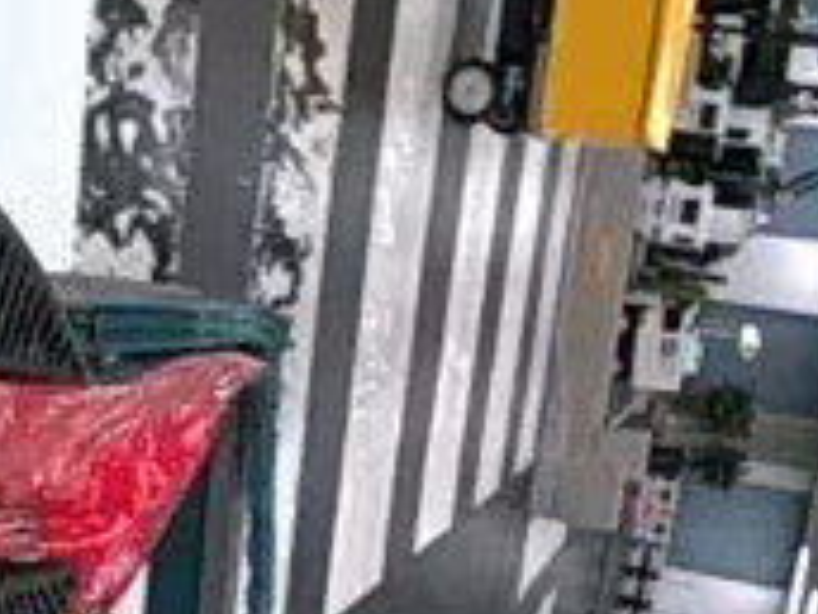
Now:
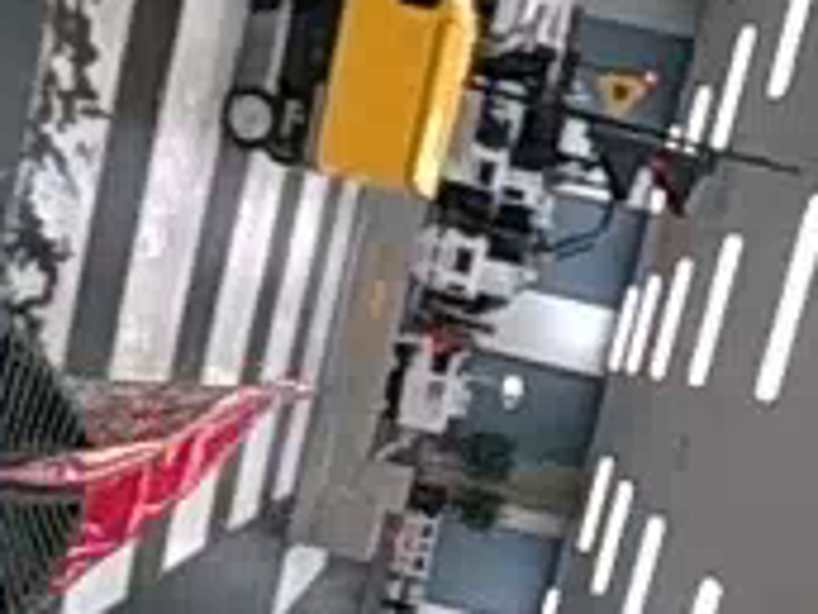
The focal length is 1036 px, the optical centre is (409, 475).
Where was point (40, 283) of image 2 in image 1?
[286, 282]
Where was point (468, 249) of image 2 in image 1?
[694, 199]
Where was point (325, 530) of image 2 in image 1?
[565, 500]
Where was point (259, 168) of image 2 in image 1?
[480, 142]
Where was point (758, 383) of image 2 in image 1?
out of view
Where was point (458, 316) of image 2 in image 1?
[686, 269]
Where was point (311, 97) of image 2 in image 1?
[532, 61]
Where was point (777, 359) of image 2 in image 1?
out of view
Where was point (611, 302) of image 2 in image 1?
out of view
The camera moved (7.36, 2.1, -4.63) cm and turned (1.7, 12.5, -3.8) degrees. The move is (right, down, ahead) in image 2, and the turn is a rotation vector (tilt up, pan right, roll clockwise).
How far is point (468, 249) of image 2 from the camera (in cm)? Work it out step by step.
Same point in image 1: (694, 199)
Lens distortion: small
Without the rotation = (694, 199) rotated by (-1.7, -12.5, 3.8) degrees = (476, 252)
Shift in x = 476 - 468 = 8 px, too small to triangulate
Depth: about 888.1 cm
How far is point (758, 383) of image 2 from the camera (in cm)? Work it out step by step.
Same point in image 1: out of view, so can't triangulate
Depth: about 642.9 cm
